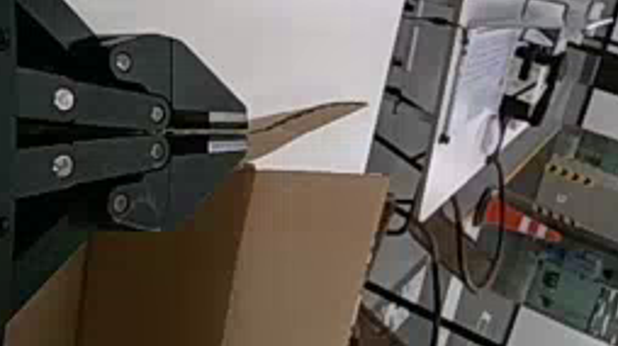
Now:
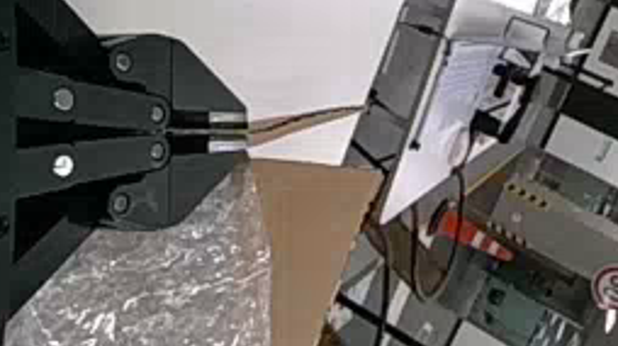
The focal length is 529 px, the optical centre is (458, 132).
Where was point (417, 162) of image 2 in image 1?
[449, 155]
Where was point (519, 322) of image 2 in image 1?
[577, 302]
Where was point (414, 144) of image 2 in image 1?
[444, 138]
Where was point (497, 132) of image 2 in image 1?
[527, 116]
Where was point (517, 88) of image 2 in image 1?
[541, 69]
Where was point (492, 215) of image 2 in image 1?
[537, 199]
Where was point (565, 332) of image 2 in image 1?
out of view
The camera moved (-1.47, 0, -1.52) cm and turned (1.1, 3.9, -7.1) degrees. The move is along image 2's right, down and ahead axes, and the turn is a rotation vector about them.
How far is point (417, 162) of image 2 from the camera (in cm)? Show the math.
In image 1: (449, 155)
Lens distortion: small
Without the rotation = (449, 155) rotated by (-1.1, -3.9, 7.1) degrees = (410, 162)
Disparity in x = 410 - 417 = -7 px, too small to triangulate
Depth ≈ 122.0 cm
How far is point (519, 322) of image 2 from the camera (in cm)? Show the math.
In image 1: (577, 302)
Lens distortion: small
Without the rotation = (577, 302) rotated by (-1.1, -3.9, 7.1) degrees = (518, 322)
Disparity in x = 518 - 519 = -1 px, too small to triangulate
Depth ≈ 1051.7 cm
